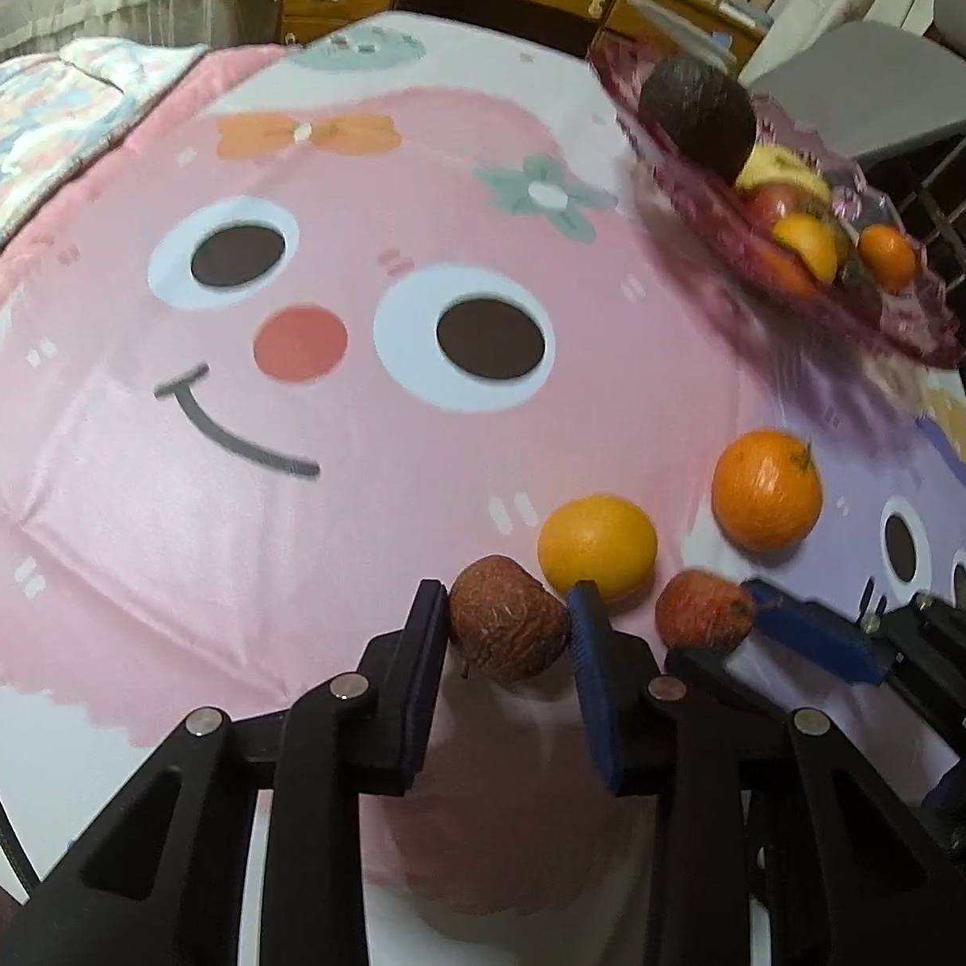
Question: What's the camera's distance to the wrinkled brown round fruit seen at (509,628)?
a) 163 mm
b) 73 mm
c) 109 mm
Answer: c

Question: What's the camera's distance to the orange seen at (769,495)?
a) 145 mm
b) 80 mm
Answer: a

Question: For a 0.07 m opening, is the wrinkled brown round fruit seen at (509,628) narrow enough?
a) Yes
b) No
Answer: a

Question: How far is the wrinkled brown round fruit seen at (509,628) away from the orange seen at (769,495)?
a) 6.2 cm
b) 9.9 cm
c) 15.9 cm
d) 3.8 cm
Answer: b

